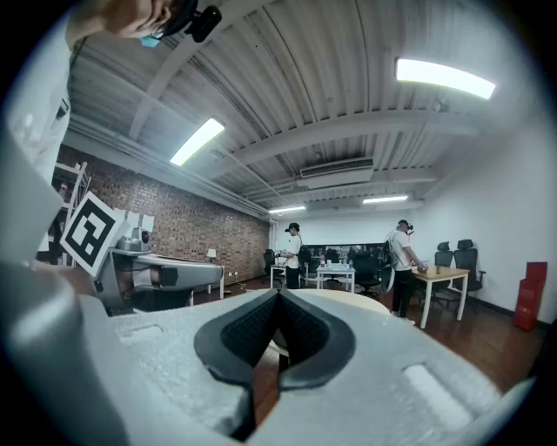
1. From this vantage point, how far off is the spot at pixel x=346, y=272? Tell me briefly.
Somewhere near 2.39 metres.
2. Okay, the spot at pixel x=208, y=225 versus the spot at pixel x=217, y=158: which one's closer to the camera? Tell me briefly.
The spot at pixel x=217, y=158 is nearer.
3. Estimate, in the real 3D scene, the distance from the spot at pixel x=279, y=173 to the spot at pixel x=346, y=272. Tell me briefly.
2.67 metres
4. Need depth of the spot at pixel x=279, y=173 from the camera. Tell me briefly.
I'd estimate 3.10 metres.
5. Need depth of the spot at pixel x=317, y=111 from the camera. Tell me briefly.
Around 1.47 metres.
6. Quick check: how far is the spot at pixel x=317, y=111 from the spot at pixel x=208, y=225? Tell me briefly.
3.27 metres or so.
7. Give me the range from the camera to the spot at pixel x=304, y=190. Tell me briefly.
The camera is 3.34 metres from the spot at pixel x=304, y=190.
